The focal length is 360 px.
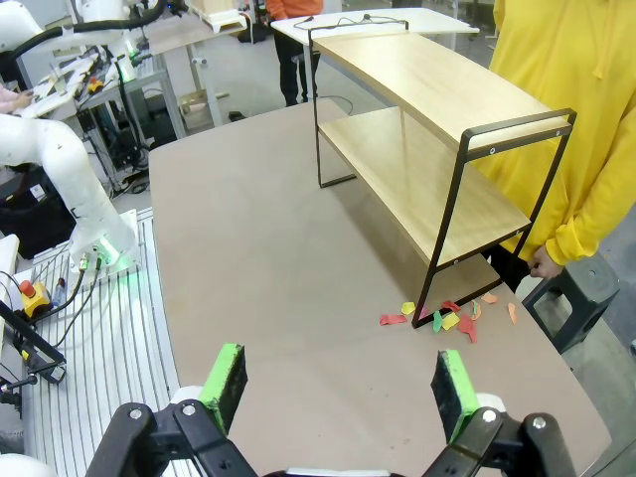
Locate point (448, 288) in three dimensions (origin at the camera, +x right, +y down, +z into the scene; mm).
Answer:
(231, 66, 574)

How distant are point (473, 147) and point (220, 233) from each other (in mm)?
603

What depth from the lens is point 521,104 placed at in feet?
1.068

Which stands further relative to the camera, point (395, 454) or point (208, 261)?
point (208, 261)

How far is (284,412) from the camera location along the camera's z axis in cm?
50.2

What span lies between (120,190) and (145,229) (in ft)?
4.804

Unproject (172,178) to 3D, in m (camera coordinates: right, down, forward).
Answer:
(-0.392, -0.201, 0.972)

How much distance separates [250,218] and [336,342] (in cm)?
36.0

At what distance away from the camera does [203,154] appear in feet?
3.334

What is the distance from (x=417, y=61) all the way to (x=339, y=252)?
36.9 cm

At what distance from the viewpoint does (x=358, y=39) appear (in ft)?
1.668

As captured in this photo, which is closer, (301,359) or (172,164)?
(301,359)

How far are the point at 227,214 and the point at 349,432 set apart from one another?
0.549 m

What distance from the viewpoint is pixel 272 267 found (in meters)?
0.687

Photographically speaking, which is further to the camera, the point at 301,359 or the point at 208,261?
the point at 208,261

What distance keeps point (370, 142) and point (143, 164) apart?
2.020 metres

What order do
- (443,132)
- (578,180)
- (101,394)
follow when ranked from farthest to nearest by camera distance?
(101,394)
(578,180)
(443,132)

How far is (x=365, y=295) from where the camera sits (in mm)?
603

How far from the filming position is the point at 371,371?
516 mm

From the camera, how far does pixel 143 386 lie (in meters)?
0.625

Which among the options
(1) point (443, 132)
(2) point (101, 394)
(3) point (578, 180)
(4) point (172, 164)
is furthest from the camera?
(4) point (172, 164)

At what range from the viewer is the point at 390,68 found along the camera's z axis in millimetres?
419

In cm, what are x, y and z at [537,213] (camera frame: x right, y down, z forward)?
(31.8, -5.0, 44.0)
